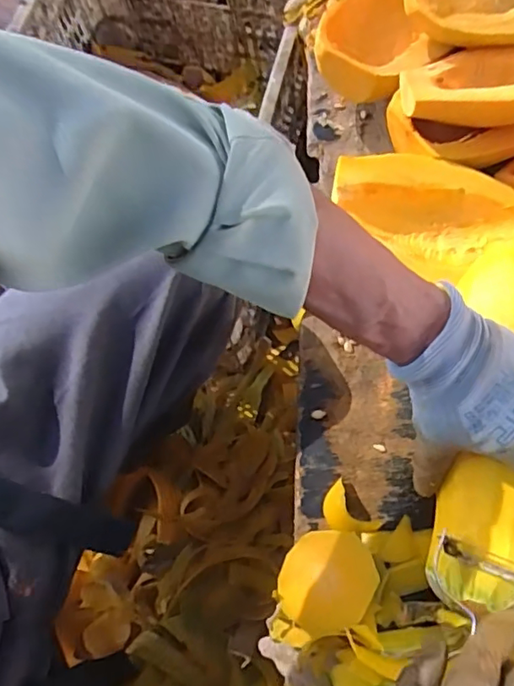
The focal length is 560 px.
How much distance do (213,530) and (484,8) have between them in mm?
617

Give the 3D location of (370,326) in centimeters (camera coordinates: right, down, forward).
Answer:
(7.0, -0.9, 32.2)

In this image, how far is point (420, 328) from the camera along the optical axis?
32.4cm

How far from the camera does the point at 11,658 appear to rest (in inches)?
16.22

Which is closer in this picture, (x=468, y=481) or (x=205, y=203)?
(x=205, y=203)

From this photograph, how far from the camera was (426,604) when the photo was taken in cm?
42.3

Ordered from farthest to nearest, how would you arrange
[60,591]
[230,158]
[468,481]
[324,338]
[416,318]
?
[324,338] > [60,591] > [468,481] > [416,318] > [230,158]

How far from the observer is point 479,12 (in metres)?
0.547

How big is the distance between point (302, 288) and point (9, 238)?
0.434 feet

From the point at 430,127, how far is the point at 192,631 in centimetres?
56.5

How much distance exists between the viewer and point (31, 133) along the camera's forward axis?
228 millimetres

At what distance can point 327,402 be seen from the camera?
1.645 ft

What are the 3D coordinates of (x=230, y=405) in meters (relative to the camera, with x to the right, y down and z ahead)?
(-0.027, 0.088, 0.788)

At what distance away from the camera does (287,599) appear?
1.404 feet

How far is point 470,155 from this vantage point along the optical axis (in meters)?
0.520

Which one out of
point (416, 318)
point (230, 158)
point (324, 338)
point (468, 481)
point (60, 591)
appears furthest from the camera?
point (324, 338)

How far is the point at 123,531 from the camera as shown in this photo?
1.537 ft

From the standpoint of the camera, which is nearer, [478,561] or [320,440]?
[478,561]

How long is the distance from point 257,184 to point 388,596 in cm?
33.5

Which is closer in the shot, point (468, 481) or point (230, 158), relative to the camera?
point (230, 158)

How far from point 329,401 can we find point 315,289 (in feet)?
0.701

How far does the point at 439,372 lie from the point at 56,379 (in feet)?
0.919

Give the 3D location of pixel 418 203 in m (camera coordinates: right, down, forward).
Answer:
(0.158, -0.132, 0.515)
